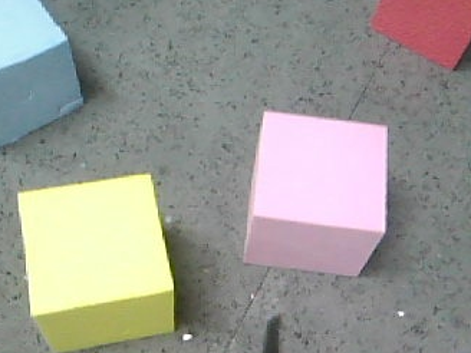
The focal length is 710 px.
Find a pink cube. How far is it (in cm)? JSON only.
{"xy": [319, 185], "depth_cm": 33.4}
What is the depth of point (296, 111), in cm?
42.5
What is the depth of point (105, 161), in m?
0.398
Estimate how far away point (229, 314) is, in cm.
36.6
